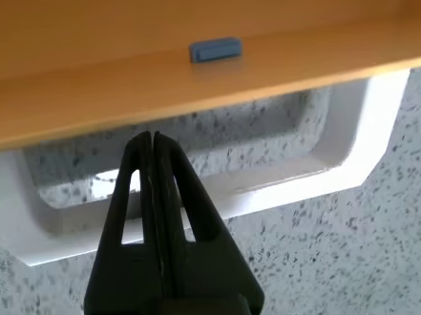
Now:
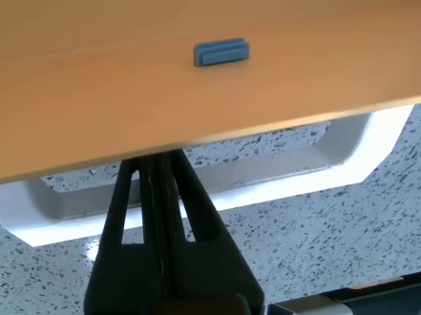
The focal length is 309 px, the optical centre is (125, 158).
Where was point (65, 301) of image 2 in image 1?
out of view
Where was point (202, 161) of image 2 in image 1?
hidden
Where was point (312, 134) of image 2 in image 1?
[289, 276]
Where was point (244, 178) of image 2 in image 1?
moved
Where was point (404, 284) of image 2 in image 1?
out of view
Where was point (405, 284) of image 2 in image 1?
out of view
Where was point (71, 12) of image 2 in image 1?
hidden
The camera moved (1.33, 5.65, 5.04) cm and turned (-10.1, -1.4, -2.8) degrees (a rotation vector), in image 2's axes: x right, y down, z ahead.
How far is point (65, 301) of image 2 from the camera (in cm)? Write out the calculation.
In image 1: out of view, so can't triangulate
Estimated depth ≈ 19.5 cm
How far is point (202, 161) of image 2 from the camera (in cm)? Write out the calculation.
In image 1: hidden, so can't triangulate
Estimated depth ≈ 14.9 cm
